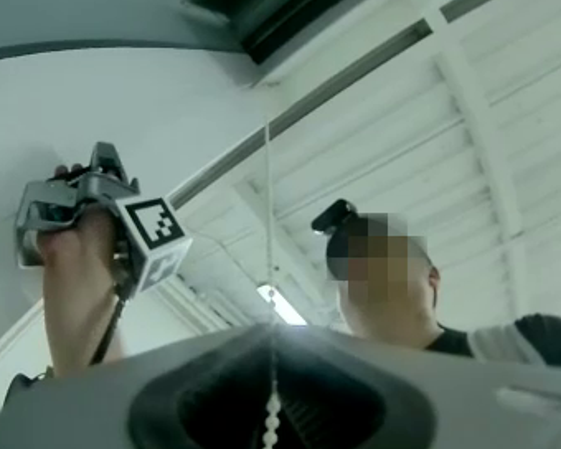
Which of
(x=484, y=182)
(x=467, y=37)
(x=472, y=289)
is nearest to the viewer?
(x=467, y=37)

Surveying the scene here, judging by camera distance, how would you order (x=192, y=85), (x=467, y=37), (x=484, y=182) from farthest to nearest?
(x=484, y=182) > (x=467, y=37) > (x=192, y=85)

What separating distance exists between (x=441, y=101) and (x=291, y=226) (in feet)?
4.55

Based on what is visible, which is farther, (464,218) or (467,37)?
(464,218)

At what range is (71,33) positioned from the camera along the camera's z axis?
0.977ft

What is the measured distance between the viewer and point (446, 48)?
946 mm

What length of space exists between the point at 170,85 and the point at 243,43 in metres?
0.79

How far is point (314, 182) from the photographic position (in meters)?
1.76

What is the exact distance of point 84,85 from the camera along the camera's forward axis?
0.31 meters

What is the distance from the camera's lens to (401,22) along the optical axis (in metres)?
0.88

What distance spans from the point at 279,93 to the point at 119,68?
93.4 centimetres

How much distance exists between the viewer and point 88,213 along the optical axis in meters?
0.19

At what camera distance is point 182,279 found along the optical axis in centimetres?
285.3

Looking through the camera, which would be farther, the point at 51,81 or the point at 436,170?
the point at 436,170

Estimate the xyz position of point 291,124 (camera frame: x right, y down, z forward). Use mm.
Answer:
(69, -593, 1401)

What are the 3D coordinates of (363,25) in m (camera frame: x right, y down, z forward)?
(0.399, -0.899, 0.909)

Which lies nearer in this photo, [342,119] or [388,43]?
[388,43]

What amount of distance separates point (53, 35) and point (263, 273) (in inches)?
90.79

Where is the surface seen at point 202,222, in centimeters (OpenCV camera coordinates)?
(-72.8, -1.7, 223.8)

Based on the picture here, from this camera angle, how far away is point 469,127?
125.5 centimetres

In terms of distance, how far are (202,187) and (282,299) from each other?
45.86 inches

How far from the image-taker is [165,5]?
1.981ft

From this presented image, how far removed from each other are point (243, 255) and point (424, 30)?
218.7cm
